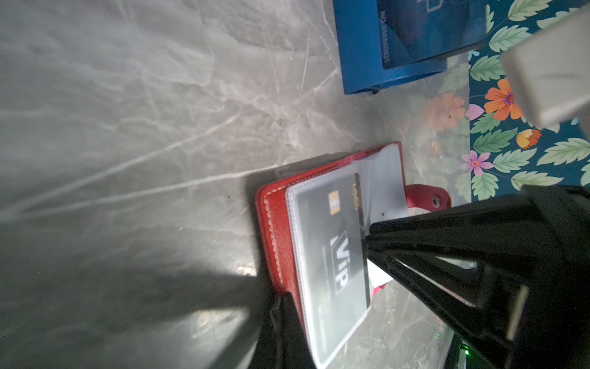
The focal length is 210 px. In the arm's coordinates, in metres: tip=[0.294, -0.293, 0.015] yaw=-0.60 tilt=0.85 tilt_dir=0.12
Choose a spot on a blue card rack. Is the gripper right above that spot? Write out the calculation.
Blue card rack: pixel (360, 48)
Spot straight below the gripper: (279, 297)
Offset right in the image ≈ 0.049 m
Offset up in the image ≈ 0.130 m
Image right, in the arm's axes = (cos(yaw), sin(yaw)) = (cos(-0.60), sin(-0.60)) = (0.825, -0.565)
Image up, in the arm's axes = (-sin(yaw), cos(yaw)) = (0.565, 0.825)
Move = offset right · image right + offset up · image up = 0.049 · (0.825, -0.565) + 0.130 · (0.565, 0.825) = (0.114, 0.080) m
New position = tip + move = (0.294, -0.293) + (0.114, 0.080) = (0.408, -0.213) m
Length of the move = √(0.114² + 0.080²) = 0.139 m
Lined up (within 0.02 m)? 0.139 ≥ 0.02, so no
